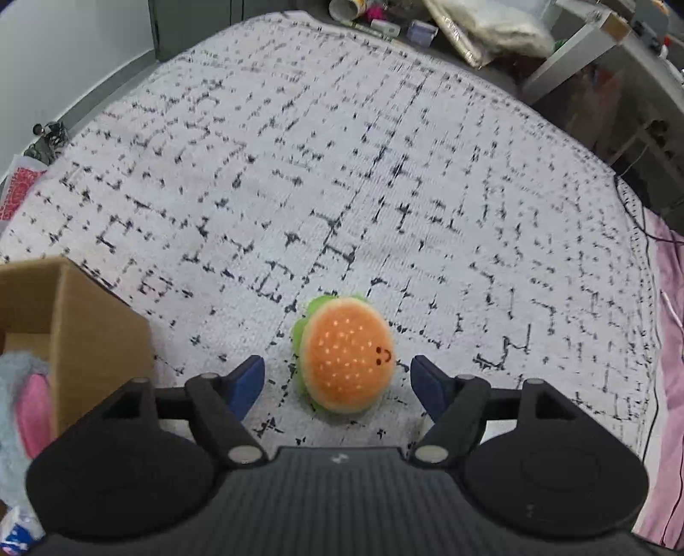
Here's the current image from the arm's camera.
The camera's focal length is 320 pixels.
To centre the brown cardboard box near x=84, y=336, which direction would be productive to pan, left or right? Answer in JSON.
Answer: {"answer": "left"}
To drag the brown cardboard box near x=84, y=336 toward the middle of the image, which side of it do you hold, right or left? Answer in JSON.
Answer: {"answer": "right"}
